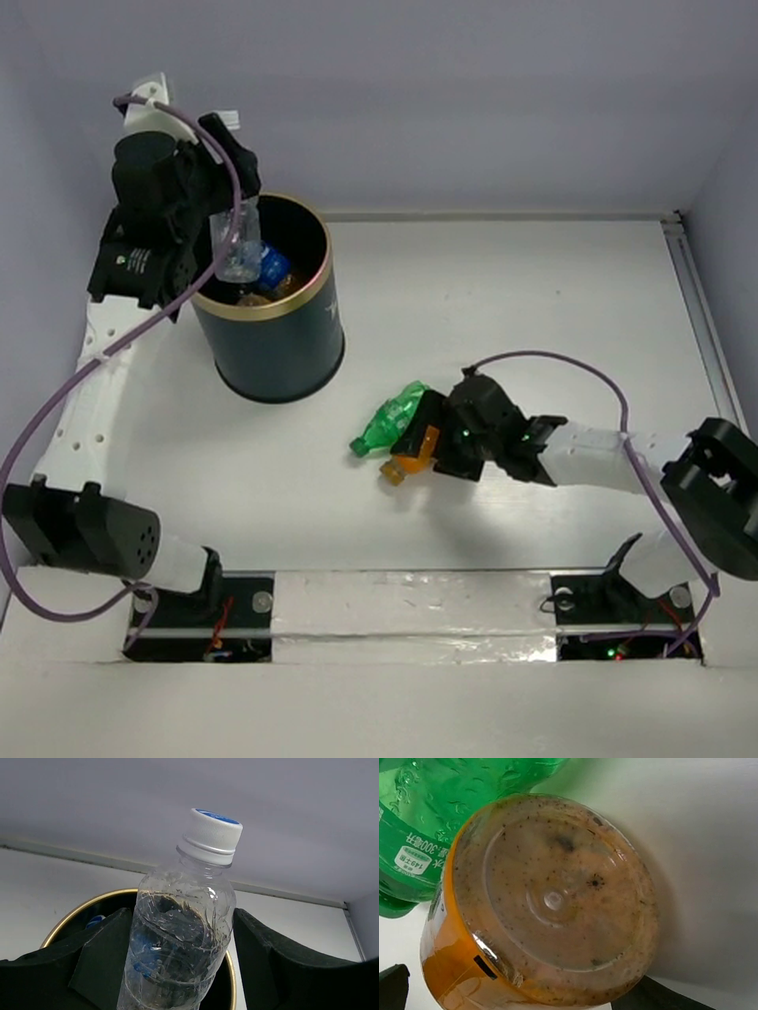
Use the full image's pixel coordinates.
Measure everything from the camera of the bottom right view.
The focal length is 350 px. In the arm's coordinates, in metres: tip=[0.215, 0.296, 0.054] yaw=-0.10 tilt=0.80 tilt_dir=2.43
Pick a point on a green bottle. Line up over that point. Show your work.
Green bottle: at (448, 783)
Going straight down, the gripper lands at: (507, 971)
Gap right in the image: about 0.001 m
Gap up in the image: about 0.076 m
Image right, in the arm's axes = (cos(yaw), sin(yaw)) = (cos(-0.10), sin(-0.10)) = (0.995, -0.100)
Image up, in the arm's axes = (-sin(yaw), cos(yaw)) = (0.100, 0.995)
Move = gap right * image right + gap up * image up = 0.001 * (0.995, -0.100) + 0.076 * (0.100, 0.995) = (0.009, 0.076) m
New position = tip + move = (0.215, 0.296) + (0.009, 0.076) = (0.224, 0.372) m
Distance to move = sqrt(0.009^2 + 0.076^2) = 0.077 m
Lined up before moving (within 0.02 m)? 0.077 >= 0.02, so no
